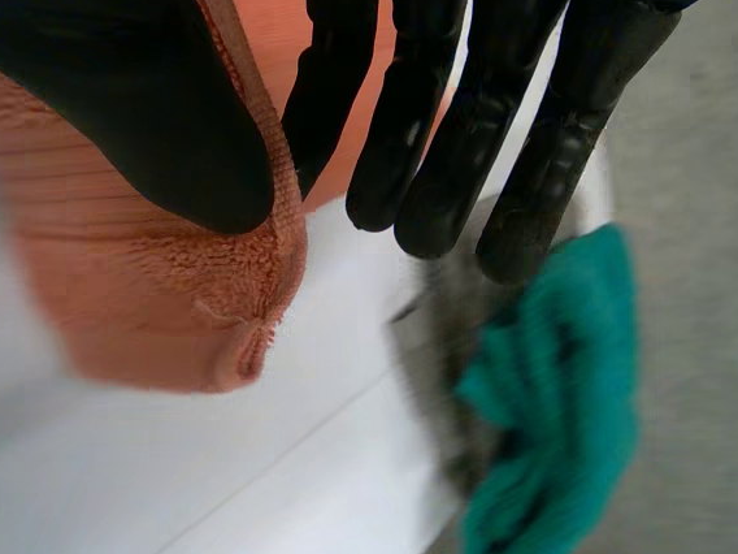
Operator: Please tell me the depth of the spot at (390,265) as seen from the camera. Give it in centimetres. Tell me briefly.
Robot: It's about 31.9cm away.
Operator: Need to know the nearer one: the spot at (198,459) or the spot at (385,267). Tell me briefly.
Robot: The spot at (198,459), by the look of it.
Operator: For this image, determine the depth of the spot at (25,500). Give it in centimetres. Tell me briefly.
Robot: Close to 17.5cm.
Operator: What is the distance between the camera and the spot at (350,454)? Give it in centimetres. Tell me briefly.
Robot: Roughly 28.9cm from the viewpoint.
Operator: Range to the spot at (593,182)? Give it in centimetres. Tell me briefly.
Robot: About 61.2cm from the camera.
Operator: Could you estimate how far the spot at (703,22) is from the camera? Give it in centimetres. Tell me briefly.
Robot: Around 53.8cm.
